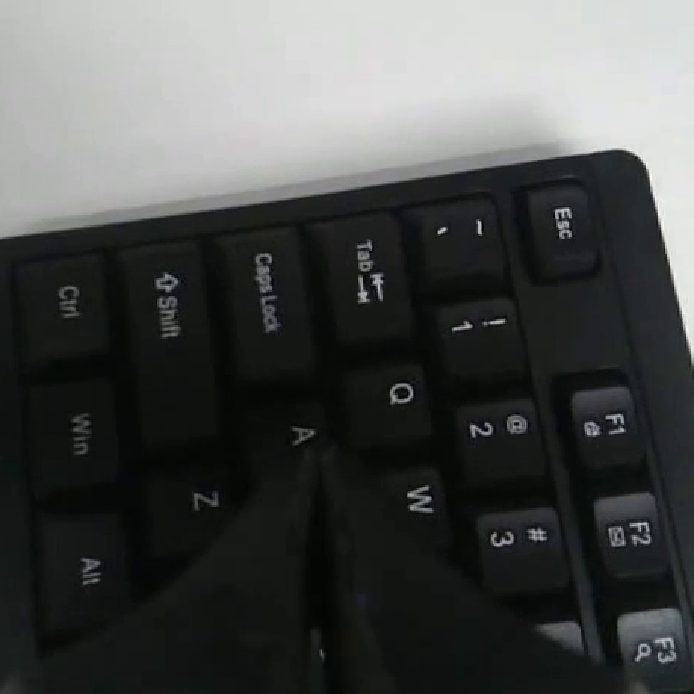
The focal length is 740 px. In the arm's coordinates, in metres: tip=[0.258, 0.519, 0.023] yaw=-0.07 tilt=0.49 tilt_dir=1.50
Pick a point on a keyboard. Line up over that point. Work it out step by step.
Keyboard: at (472, 328)
Going straight down, the gripper lands at: (313, 520)
Offset right in the picture ≈ 0.028 m
Offset up in the picture ≈ 0.037 m
Picture right, in the arm's axes = (cos(yaw), sin(yaw)) = (cos(-0.07), sin(-0.07)) = (0.998, -0.070)
Picture up, in the arm's axes = (-sin(yaw), cos(yaw)) = (0.070, 0.998)
Move = offset right * picture right + offset up * picture up = 0.028 * (0.998, -0.070) + 0.037 * (0.070, 0.998) = (0.031, 0.035) m
New position = tip + move = (0.258, 0.519) + (0.031, 0.035) = (0.289, 0.554) m
Distance to move = sqrt(0.031^2 + 0.035^2) = 0.047 m
Lined up to begin with (within 0.02 m)? 0.047 >= 0.02, so no
